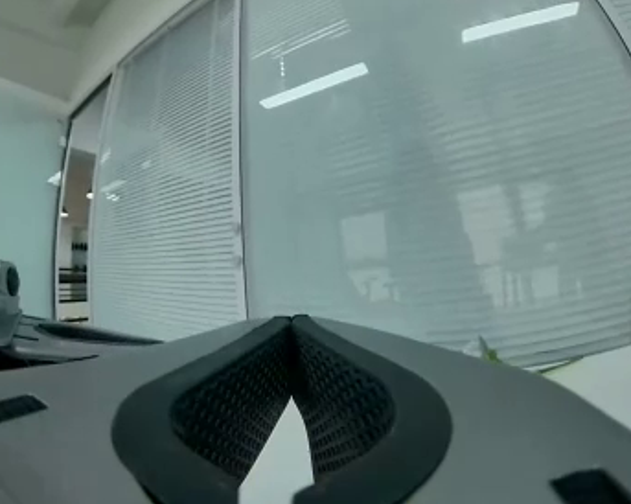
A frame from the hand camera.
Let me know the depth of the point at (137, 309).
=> about 102.4 cm
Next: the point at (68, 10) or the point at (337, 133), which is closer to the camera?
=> the point at (337, 133)
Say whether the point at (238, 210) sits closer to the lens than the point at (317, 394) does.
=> no
